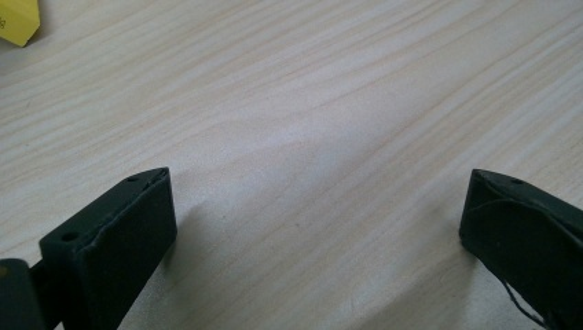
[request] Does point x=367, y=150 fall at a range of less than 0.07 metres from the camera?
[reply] No.
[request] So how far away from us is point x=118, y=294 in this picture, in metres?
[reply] Looks like 0.064 metres.
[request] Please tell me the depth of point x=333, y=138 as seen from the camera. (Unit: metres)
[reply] Roughly 0.114 metres from the viewpoint.
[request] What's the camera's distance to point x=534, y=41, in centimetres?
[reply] Maybe 13.6 centimetres.
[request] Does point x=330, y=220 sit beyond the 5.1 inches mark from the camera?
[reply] No.
